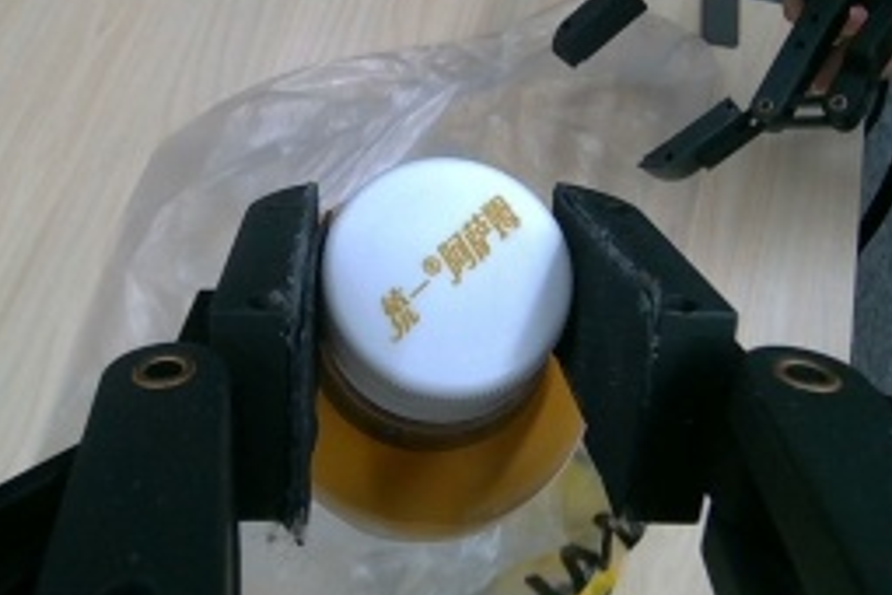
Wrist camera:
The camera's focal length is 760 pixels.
(1) How far is the bottle from me, looking through this camera?
(A) 9.0 cm (B) 4.2 cm
Solution: A
(2) What's the grasp width for the white cap?
(A) 5.3 cm (B) 1.6 cm (C) 9.5 cm (D) 2.9 cm
Solution: D
